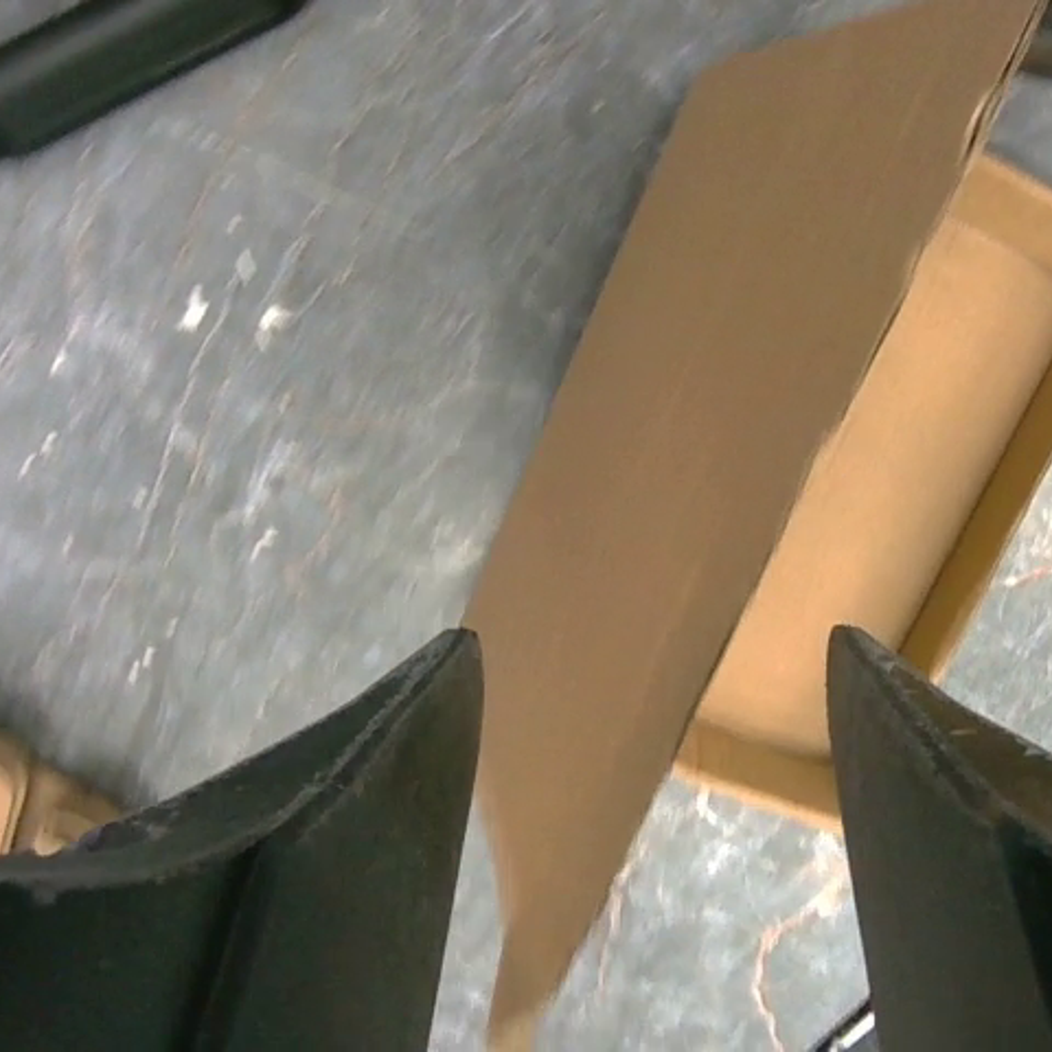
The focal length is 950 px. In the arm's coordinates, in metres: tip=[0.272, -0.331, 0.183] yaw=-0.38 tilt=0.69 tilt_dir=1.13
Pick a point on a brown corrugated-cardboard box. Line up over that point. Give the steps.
Brown corrugated-cardboard box: at (858, 318)
Where the gripper would land: (647, 616)
Error right in the picture ≈ 0.031 m
Error up in the picture ≈ 0.050 m
Picture right, in the arm's axes = (cos(yaw), sin(yaw)) = (cos(-0.38), sin(-0.38)) = (0.929, -0.371)
Picture up, in the arm's axes = (-sin(yaw), cos(yaw)) = (0.371, 0.929)
Move = error right · picture right + error up · picture up = 0.031 · (0.929, -0.371) + 0.050 · (0.371, 0.929) = (0.047, 0.035) m
Goal = tip + move = (0.272, -0.331) + (0.047, 0.035) = (0.319, -0.296) m
Distance to move = √(0.047² + 0.035²) = 0.059 m
Already lined up (within 0.02 m)? 0.059 ≥ 0.02, so no
